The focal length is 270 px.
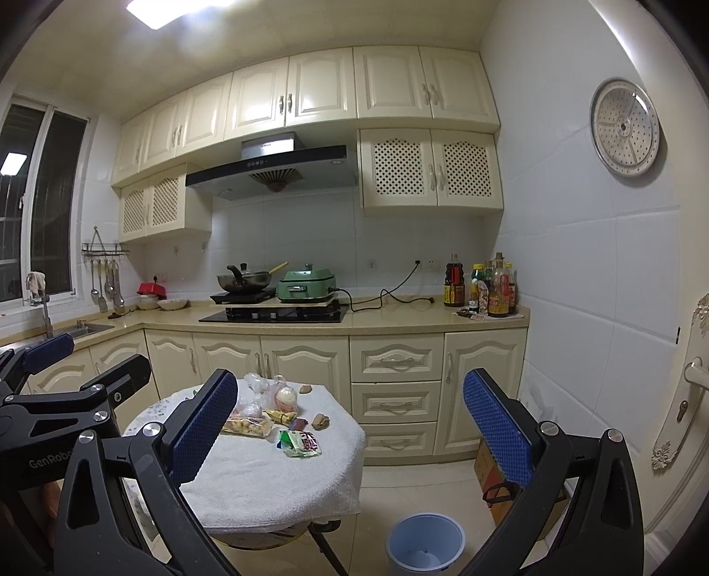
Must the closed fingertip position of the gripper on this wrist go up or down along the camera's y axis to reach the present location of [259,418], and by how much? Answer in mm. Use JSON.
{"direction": "down", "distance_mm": 255}

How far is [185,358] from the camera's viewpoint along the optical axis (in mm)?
1247

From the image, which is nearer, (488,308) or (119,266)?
(488,308)

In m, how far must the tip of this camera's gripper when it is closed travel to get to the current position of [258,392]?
0.659

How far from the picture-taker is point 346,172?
4.414ft

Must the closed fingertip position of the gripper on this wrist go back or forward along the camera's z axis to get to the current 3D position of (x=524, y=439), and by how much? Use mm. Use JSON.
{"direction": "back", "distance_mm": 67}

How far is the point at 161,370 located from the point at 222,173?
1.171 meters

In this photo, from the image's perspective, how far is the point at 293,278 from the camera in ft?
4.132

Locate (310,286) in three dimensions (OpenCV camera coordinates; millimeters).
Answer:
(-172, -23, 1247)

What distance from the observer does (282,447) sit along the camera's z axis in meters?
0.466

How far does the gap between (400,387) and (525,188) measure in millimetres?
1095

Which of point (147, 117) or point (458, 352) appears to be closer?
point (458, 352)

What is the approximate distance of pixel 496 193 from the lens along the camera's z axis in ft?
4.183

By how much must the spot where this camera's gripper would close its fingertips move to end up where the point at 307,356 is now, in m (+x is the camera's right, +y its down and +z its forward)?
(-0.180, 0.248, 1.041)

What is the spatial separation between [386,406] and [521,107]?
156.3cm

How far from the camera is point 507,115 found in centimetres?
102.4

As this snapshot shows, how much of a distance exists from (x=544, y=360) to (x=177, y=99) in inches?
107.11

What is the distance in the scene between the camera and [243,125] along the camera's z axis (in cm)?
129.7

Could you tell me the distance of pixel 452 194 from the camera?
1307 millimetres

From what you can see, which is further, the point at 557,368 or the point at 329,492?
the point at 557,368

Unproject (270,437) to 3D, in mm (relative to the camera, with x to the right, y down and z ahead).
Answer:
(-166, 314, 509)

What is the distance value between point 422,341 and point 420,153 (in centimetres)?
98.8

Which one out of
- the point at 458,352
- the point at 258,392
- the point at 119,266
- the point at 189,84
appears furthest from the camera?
the point at 119,266

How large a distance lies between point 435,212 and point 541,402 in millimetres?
1149

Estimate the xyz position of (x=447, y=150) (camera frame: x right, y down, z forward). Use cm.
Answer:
(54.8, -77.8, 129.3)

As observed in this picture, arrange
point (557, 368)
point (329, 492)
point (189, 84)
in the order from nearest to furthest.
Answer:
point (329, 492) → point (557, 368) → point (189, 84)

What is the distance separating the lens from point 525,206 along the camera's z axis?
1035 millimetres
